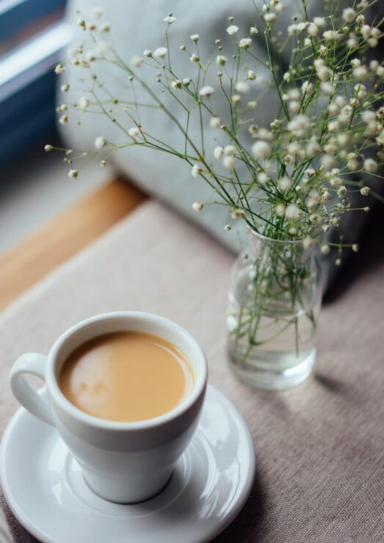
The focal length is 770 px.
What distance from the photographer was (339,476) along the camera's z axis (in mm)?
712

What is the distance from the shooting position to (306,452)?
0.73 meters

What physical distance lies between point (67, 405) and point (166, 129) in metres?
0.45

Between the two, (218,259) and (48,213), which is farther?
(48,213)

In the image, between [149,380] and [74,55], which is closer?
[149,380]

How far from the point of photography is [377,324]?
0.86m

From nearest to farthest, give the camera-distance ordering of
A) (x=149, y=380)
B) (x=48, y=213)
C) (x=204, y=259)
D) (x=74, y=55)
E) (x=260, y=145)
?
1. (x=260, y=145)
2. (x=149, y=380)
3. (x=74, y=55)
4. (x=204, y=259)
5. (x=48, y=213)

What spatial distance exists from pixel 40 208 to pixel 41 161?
12cm

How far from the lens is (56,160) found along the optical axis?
1.39 meters

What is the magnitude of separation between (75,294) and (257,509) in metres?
0.32

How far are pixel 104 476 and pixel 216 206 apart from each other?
389mm

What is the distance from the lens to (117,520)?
628 mm

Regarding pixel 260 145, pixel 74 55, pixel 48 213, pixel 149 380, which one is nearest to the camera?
pixel 260 145

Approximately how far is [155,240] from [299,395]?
276mm

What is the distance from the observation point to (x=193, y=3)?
86 centimetres

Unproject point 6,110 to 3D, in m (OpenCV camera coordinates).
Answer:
(-0.32, -0.28, 1.30)

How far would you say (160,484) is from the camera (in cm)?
64

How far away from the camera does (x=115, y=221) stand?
3.35ft

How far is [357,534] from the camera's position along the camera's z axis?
666 millimetres

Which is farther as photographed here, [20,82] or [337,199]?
[20,82]

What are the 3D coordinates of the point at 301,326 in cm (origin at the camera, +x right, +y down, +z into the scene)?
(11, 5, 77)

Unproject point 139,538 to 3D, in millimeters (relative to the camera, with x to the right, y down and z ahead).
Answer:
(-42, 212, 615)

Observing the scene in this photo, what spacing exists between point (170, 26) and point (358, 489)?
1.79 ft
